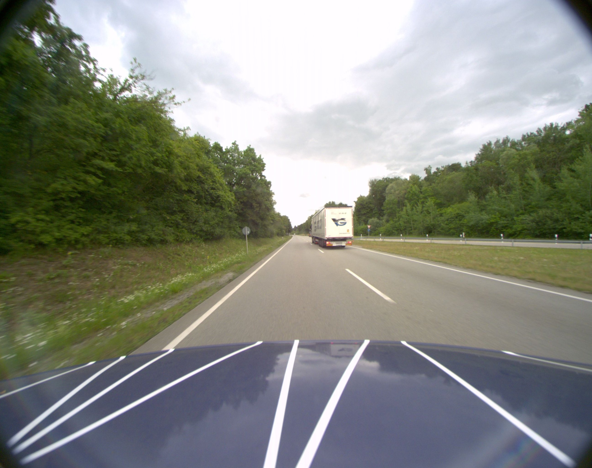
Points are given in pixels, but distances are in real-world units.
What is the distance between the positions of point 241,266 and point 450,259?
1271cm

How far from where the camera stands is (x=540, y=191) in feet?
105

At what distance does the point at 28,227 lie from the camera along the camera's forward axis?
18.8 ft

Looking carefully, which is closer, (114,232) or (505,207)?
(114,232)

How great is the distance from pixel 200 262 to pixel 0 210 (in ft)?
25.3

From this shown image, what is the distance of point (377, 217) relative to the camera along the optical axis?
73831 mm

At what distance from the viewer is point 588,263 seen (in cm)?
1144

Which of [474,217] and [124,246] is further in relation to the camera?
[474,217]

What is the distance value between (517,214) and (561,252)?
2180 cm

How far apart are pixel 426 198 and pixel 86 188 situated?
7097cm

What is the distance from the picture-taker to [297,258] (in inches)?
551

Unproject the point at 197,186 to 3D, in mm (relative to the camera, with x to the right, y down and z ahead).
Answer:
(-7746, -3867, 16202)

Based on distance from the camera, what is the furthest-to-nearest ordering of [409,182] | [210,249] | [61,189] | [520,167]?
[409,182]
[520,167]
[210,249]
[61,189]

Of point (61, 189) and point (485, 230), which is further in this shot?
point (485, 230)

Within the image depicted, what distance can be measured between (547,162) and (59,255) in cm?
6443

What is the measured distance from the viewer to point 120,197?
1003 cm

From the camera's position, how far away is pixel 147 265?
8.69 m

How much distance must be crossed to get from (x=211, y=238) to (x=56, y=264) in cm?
1011

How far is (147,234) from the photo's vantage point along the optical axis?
10172 mm

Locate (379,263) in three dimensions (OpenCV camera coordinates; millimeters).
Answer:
(4349, 1418, 10916)

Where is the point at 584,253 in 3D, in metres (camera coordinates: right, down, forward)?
(21.42, 1.25, 15.48)

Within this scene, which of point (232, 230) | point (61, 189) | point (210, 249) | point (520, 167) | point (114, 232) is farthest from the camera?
point (520, 167)

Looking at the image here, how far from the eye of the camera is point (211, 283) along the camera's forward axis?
7.70m
